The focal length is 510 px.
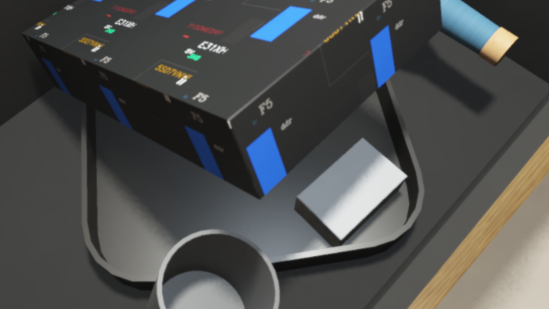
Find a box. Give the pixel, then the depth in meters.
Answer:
(348,193), 0.448 meters

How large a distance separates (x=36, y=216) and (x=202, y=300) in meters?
0.187

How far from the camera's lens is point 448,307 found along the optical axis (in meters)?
1.083

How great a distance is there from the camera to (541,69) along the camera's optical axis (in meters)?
0.542

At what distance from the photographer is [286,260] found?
1.382ft

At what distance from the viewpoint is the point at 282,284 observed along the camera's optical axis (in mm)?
448

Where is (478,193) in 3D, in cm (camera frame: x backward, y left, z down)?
(-30.9, -12.0, 2.3)

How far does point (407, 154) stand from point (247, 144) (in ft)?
0.800

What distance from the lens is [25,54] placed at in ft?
1.552

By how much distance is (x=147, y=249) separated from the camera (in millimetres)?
454

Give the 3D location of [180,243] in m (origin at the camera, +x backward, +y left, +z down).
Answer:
(-0.338, 0.062, 0.059)

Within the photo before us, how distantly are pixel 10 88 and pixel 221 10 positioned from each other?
25.5cm

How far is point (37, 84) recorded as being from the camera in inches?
20.06

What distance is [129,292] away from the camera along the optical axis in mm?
440

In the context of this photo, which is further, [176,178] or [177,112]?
[176,178]

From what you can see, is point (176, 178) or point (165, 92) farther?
point (176, 178)

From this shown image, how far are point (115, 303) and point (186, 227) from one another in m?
0.087
